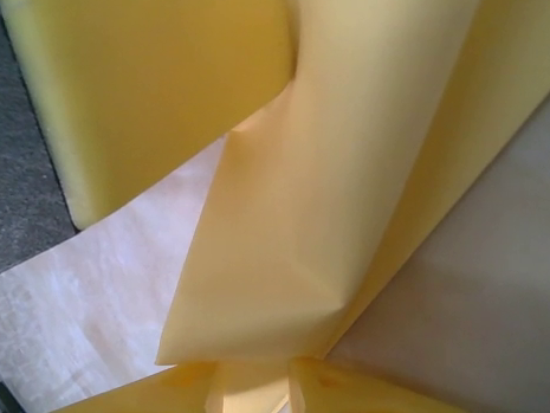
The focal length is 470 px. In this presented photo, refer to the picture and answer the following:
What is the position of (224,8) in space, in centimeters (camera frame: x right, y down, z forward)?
(-0.6, -2.4, 5.6)

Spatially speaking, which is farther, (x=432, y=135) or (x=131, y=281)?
(x=131, y=281)

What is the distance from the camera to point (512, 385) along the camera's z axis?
0.068m

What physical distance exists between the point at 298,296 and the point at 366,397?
1.9 cm

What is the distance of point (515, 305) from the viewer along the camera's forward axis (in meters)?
0.065

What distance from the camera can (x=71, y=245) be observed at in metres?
0.182

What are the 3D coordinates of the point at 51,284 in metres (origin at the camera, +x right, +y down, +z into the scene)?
(-0.108, 0.038, 0.219)

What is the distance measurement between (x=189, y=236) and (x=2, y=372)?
426 mm

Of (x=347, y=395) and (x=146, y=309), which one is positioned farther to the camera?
(x=146, y=309)

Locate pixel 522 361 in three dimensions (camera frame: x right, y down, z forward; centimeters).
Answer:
(3.5, 2.2, 6.6)

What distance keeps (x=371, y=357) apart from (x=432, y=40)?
0.187ft

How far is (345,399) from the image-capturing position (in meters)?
0.072

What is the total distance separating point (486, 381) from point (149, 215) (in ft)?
0.301

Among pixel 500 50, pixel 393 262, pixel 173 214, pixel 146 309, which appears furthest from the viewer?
pixel 146 309

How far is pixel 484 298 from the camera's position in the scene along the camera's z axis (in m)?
0.067

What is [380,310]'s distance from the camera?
0.081m

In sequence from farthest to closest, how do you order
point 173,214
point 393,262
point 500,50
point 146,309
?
1. point 146,309
2. point 173,214
3. point 393,262
4. point 500,50

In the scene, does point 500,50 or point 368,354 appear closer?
point 500,50

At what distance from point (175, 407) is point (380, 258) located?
0.128 feet

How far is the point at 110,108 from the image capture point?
50mm

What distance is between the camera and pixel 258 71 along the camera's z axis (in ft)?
0.211

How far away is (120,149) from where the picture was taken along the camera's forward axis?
0.053 m
